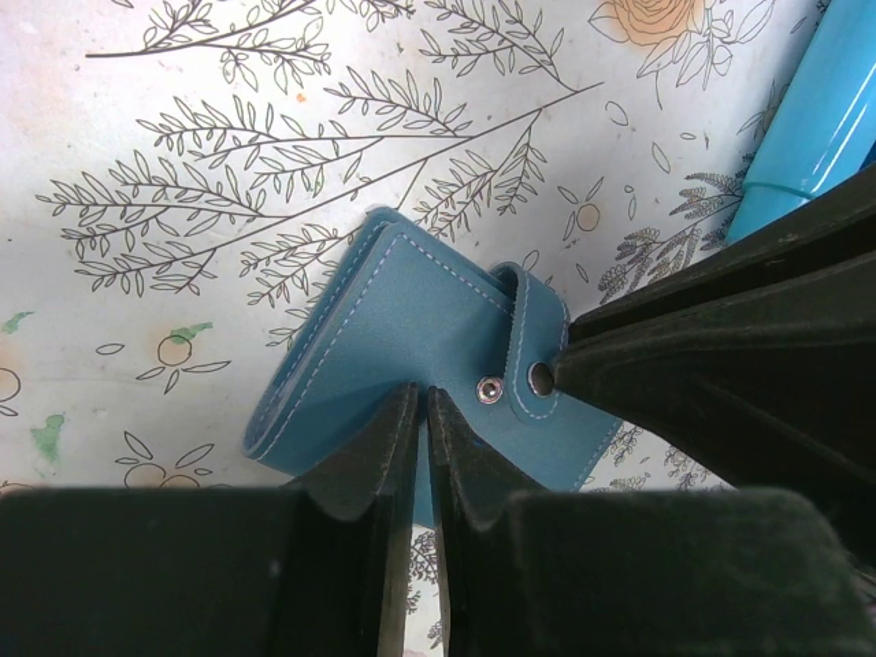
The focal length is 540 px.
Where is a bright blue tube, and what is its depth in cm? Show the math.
Location: (819, 137)
Edge pixels: (779, 111), (867, 154)
Size in pixels = √((867 − 779)² + (154 − 111)²) = 98 px
Real size ≈ 3.1 cm
Distance = focal length × real size / size in pixels = 540 × 3.1 / 98 = 17.1 cm
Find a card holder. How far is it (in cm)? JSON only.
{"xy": [408, 311], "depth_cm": 14.4}
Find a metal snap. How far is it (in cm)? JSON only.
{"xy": [490, 386], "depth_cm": 15.9}
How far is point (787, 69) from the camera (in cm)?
19.5
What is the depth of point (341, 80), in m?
0.137
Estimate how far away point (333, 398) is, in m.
0.141
